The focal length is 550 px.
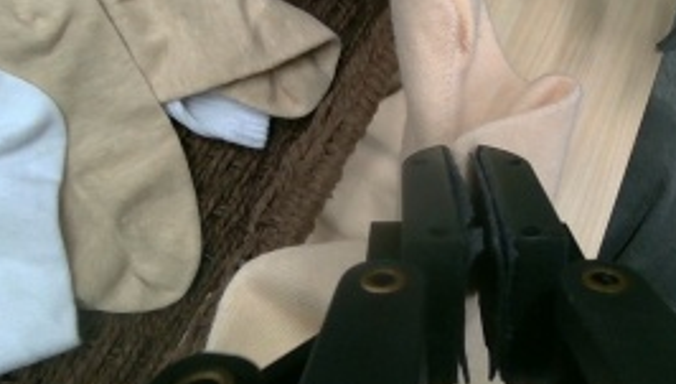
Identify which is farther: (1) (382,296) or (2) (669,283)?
(2) (669,283)

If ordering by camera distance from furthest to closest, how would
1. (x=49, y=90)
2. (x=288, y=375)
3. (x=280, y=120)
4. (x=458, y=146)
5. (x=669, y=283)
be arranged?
(x=669, y=283), (x=280, y=120), (x=49, y=90), (x=458, y=146), (x=288, y=375)

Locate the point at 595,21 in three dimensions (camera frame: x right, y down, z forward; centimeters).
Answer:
(17.3, -11.5, 34.6)

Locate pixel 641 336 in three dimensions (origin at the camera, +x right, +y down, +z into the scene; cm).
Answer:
(3.4, 1.6, 5.9)

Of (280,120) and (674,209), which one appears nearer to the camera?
(280,120)

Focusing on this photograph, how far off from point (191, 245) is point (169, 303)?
0.027 metres

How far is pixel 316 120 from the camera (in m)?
0.275

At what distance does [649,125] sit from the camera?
1.342 ft

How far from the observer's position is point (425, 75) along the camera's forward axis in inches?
5.22

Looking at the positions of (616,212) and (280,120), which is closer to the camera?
(280,120)

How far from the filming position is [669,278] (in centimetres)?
39.5

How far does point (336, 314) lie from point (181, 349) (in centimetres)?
20.8

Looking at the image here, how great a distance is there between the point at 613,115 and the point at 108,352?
0.309 metres

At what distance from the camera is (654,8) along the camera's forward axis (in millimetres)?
360

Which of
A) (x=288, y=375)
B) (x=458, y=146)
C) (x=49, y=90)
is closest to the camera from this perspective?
(x=288, y=375)

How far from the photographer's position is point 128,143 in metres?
0.259

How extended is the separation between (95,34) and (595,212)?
11.09 inches

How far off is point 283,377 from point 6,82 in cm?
22.7

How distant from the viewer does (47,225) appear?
24.2 centimetres

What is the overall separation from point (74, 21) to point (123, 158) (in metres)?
0.061

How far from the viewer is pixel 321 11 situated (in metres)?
0.297

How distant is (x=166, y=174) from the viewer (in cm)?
26.1

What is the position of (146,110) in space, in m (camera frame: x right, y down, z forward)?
(-0.085, -0.037, 0.259)
